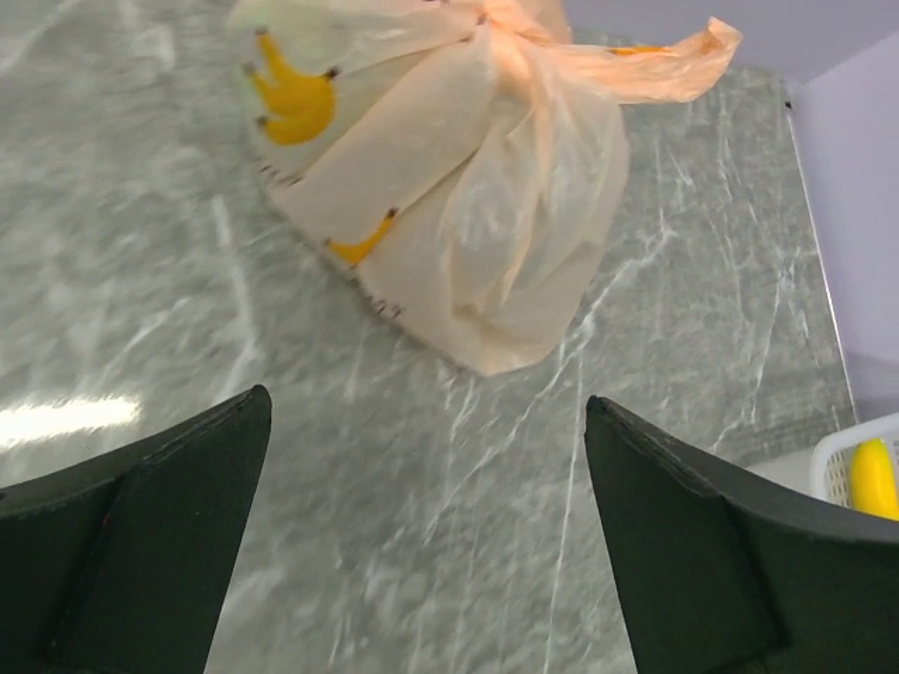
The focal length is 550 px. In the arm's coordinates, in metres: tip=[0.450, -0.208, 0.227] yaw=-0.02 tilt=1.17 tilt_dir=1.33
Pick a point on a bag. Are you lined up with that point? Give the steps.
Bag: at (441, 143)
Where the gripper would land if it went straight down: (277, 439)
Offset right in the picture ~ 0.046 m
Offset up in the picture ~ 0.143 m
Picture right, in the arm's axes = (cos(yaw), sin(yaw)) = (cos(-0.02), sin(-0.02)) = (1.000, -0.020)
Picture up, in the arm's axes = (-sin(yaw), cos(yaw)) = (0.020, 1.000)
Move = offset right * picture right + offset up * picture up = 0.046 * (1.000, -0.020) + 0.143 * (0.020, 1.000) = (0.049, 0.142) m
Goal = tip + move = (0.450, -0.208) + (0.049, 0.142) = (0.499, -0.066) m
Distance to move = sqrt(0.049**2 + 0.142**2) = 0.150 m
Lined up (within 0.02 m)? 0.150 >= 0.02, so no
